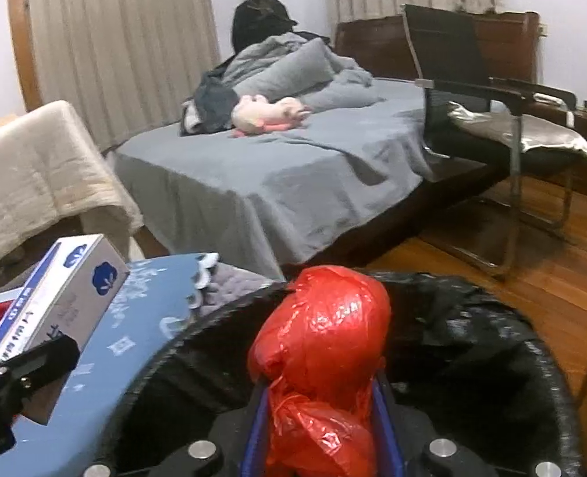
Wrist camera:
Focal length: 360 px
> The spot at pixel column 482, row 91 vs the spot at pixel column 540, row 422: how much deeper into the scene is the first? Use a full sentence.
In this image, the spot at pixel column 482, row 91 is behind the spot at pixel column 540, row 422 by roughly 70.4cm.
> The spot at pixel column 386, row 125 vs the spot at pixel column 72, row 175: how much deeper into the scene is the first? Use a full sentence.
In this image, the spot at pixel column 386, row 125 is behind the spot at pixel column 72, row 175 by roughly 52.3cm.
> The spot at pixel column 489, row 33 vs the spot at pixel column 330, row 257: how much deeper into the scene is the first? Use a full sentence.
In this image, the spot at pixel column 489, row 33 is behind the spot at pixel column 330, row 257 by roughly 72.1cm.
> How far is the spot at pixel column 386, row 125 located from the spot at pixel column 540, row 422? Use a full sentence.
The spot at pixel column 540, row 422 lies at a distance from the spot at pixel column 386, row 125 of about 118.0cm.
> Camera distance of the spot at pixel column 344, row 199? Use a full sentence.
The camera sees the spot at pixel column 344, row 199 at a depth of 107.0cm.
